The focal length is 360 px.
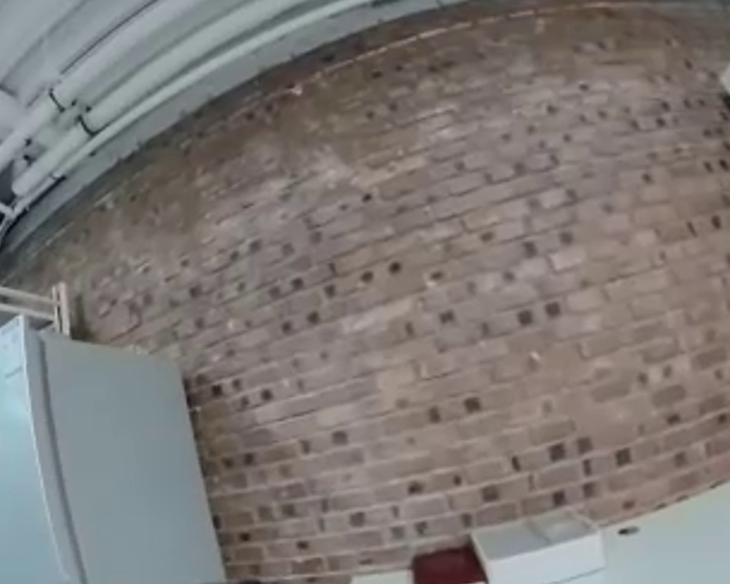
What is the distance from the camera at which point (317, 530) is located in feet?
2.783

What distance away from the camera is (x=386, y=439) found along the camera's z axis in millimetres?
910

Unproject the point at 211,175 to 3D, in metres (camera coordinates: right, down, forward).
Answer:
(-0.530, -0.446, 1.265)

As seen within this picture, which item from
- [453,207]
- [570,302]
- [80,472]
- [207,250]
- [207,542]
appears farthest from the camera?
[207,250]

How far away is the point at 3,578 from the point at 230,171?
137.4 cm

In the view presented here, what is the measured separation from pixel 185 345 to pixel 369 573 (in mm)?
911

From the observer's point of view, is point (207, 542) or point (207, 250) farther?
point (207, 250)

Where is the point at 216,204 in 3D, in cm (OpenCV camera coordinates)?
(-49.8, -32.5, 121.9)

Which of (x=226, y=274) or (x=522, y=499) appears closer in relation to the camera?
(x=522, y=499)

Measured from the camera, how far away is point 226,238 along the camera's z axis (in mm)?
1171

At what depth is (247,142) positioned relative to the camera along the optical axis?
128.2 centimetres

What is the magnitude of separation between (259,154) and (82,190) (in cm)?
93.2

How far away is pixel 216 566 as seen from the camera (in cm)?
75.0

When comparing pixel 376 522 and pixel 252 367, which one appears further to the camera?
pixel 252 367

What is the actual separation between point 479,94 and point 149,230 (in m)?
1.235

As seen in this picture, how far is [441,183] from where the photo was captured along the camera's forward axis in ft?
3.665

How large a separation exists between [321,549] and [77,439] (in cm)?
71.6

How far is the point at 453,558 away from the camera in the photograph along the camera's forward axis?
2.368ft

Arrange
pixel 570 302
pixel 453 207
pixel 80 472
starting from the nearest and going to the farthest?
pixel 80 472, pixel 570 302, pixel 453 207

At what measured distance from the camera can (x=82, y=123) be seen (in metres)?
1.140

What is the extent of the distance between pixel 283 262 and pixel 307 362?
32.3cm

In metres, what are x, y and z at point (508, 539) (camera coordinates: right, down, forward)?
(0.360, 0.528, 0.696)

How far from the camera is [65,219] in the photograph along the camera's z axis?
1.382 meters
